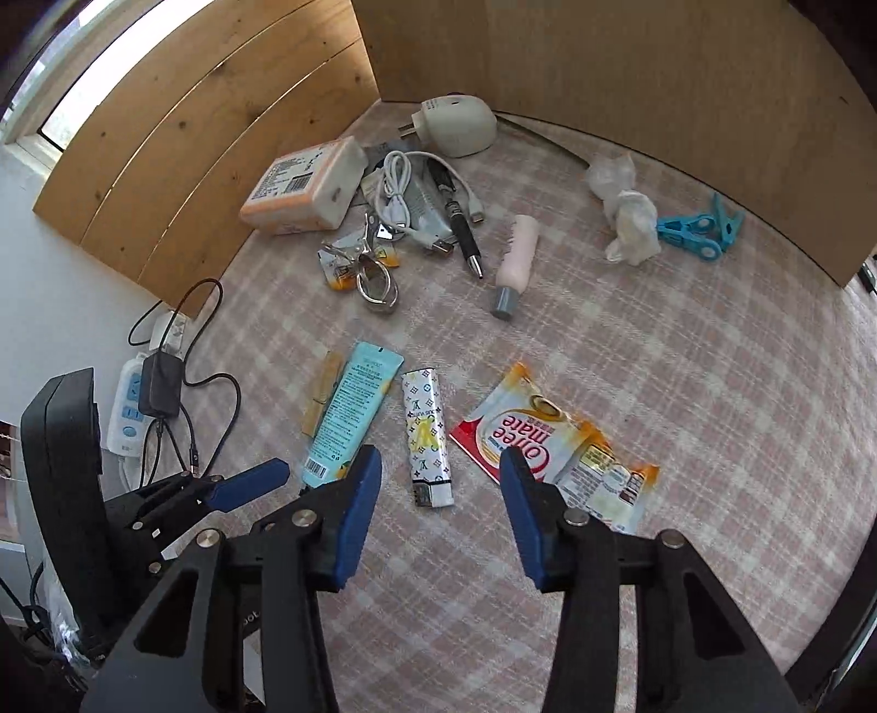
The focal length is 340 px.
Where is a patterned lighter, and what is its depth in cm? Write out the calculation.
Pixel: (426, 439)
Edge pixels: (418, 369), (434, 507)
Size in pixels = √((434 - 418)² + (507 - 369)²) = 139 px
Real size ≈ 8.1 cm
Distance = focal length × real size / size in pixels = 340 × 8.1 / 139 = 19.8 cm
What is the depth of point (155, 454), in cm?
27.6
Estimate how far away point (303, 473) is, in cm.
20.6
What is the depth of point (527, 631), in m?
0.14
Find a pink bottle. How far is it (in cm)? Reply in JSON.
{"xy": [516, 264], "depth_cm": 19.2}
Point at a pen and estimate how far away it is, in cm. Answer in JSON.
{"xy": [461, 225], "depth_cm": 22.2}
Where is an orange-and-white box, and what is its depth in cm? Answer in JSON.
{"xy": [305, 190], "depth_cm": 23.0}
